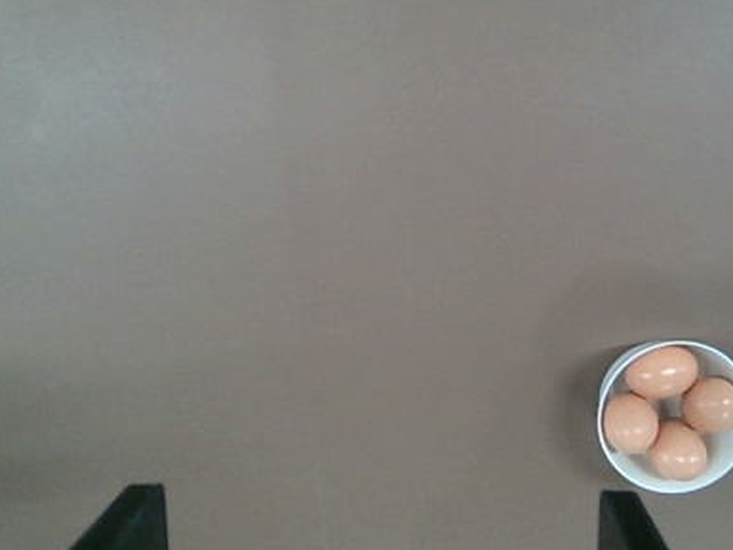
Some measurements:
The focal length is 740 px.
(1) the camera and the spot at (690, 341) more than 40 cm apart?
Solution: Yep
(2) Checking: how far is the spot at (356, 288) from my camera right now? (in cm)
Solution: About 58.1 cm
(3) How far is the spot at (286, 353) from where the picture was taken? (in cm)
Solution: About 59.5 cm
(4) how far is it the spot at (286, 353) to the spot at (444, 368)
(in cm)
Solution: About 12.5 cm
(5) Tell me the distance from the viewpoint to the spot at (444, 368). (in cm)
Solution: About 58.6 cm
(6) Work out how far the spot at (518, 347) is from the camera's viewpoint. (in cm)
Solution: About 57.8 cm
(7) Say the depth of the spot at (235, 75). (in cm)
Solution: About 56.2 cm
(8) Please tell me the depth of the spot at (231, 421) as seen from the camera. (in cm)
Solution: About 60.8 cm
